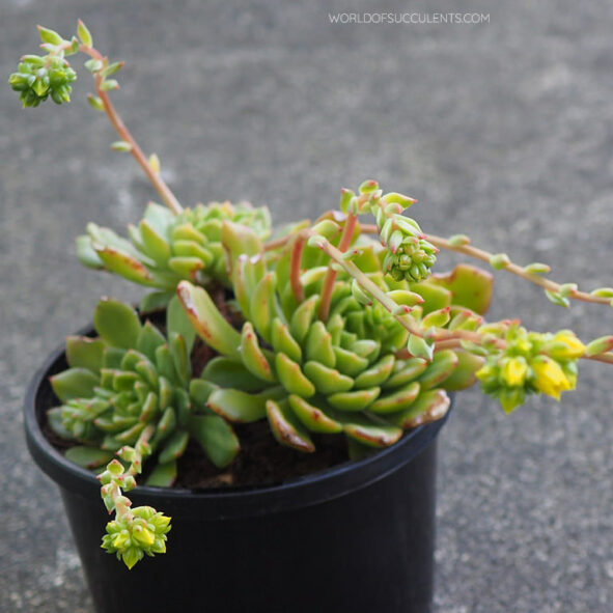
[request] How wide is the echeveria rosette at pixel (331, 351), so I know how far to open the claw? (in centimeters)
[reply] 10cm.
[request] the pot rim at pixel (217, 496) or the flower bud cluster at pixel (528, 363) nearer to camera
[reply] The flower bud cluster.
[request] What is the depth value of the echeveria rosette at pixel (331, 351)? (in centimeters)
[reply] 48cm.
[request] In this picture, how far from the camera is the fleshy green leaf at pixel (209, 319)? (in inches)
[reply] 19in.
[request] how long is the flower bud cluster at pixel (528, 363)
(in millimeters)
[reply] 31mm.
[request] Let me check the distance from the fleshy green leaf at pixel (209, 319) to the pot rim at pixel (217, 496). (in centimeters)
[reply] 6cm.
